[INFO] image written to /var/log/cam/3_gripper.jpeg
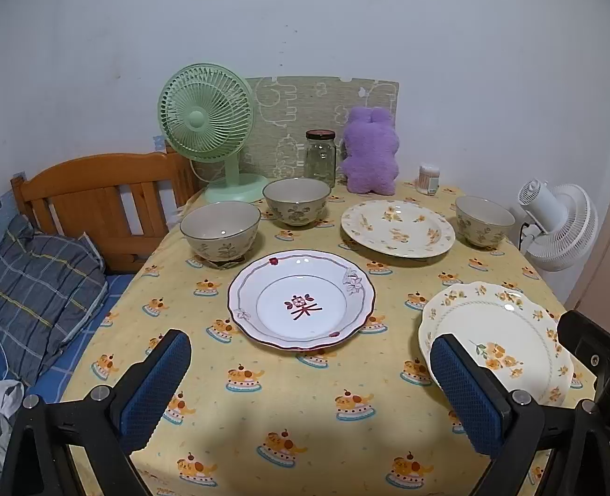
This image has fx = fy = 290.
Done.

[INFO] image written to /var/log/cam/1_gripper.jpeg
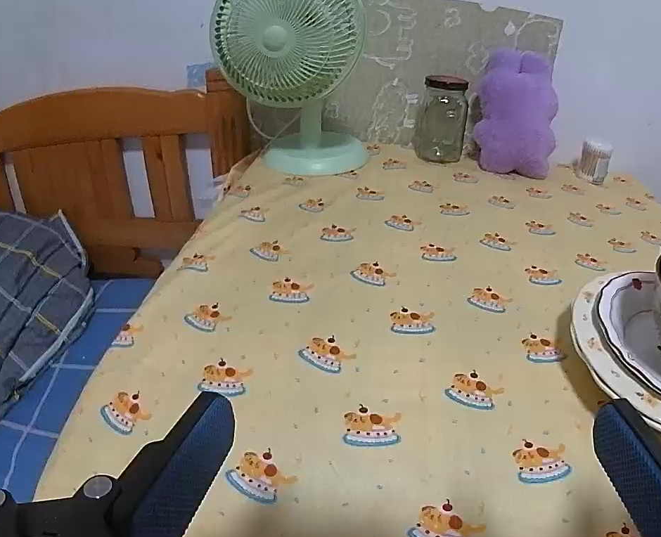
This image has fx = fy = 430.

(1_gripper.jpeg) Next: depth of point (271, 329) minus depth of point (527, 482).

about 13.3 centimeters

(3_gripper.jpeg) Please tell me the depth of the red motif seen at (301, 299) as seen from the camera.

about 37.1 centimeters

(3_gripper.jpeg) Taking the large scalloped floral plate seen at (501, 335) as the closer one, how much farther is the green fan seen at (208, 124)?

about 20.2 centimeters

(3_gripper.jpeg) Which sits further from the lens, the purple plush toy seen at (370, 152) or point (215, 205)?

the purple plush toy seen at (370, 152)

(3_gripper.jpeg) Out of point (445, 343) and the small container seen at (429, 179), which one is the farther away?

the small container seen at (429, 179)

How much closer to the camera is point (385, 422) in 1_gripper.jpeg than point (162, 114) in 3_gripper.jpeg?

22.7 centimeters

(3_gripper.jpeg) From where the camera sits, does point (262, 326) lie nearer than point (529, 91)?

yes

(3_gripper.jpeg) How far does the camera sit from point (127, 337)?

about 30.9 centimeters

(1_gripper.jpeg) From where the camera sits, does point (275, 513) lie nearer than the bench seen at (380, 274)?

yes

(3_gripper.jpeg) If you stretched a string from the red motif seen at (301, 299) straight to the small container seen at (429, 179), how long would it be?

about 50.1 centimeters

